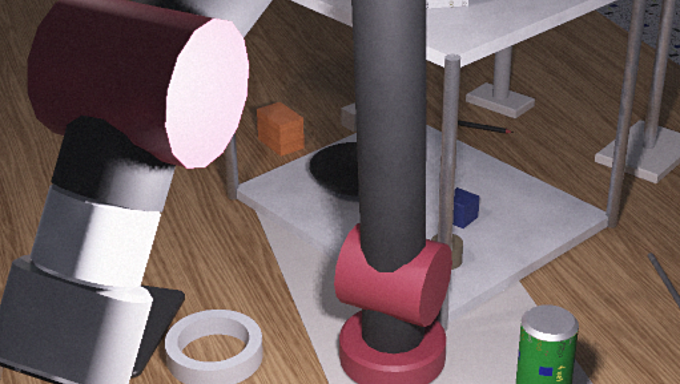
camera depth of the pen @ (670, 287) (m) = 1.34
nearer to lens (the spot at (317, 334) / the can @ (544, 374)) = can @ (544, 374)
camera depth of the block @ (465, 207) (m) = 1.41
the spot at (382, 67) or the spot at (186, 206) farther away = spot at (186, 206)
